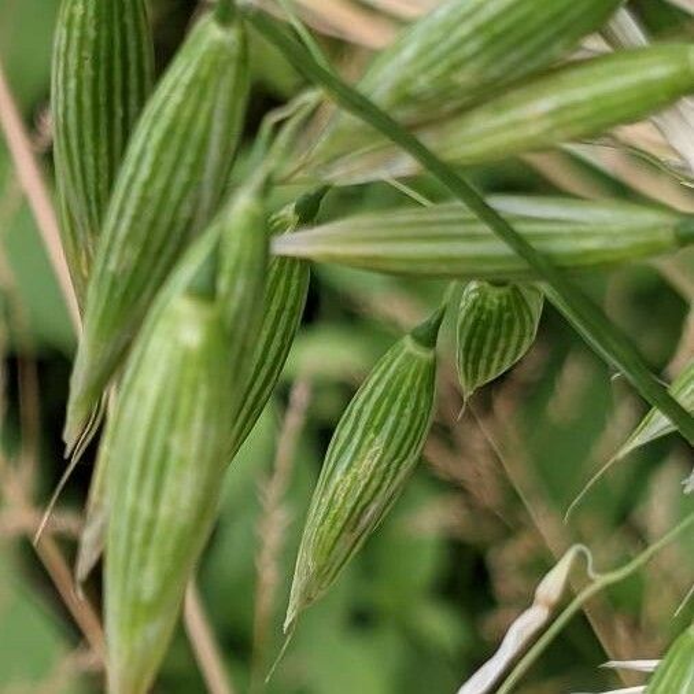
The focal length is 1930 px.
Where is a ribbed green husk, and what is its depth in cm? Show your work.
Pixel: (159, 198)
Opposite edges: (65, 436), (233, 25)
Size in pixels = √((233 − 65)² + (436 − 25)²) = 444 px
True size ≈ 2.3 cm
Distance = focal length × true size ÷ size in pixels = 1930 × 2.3 ÷ 444 = 10.0 cm
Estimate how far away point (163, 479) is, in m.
0.094
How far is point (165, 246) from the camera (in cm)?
10.1
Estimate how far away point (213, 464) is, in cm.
9.4
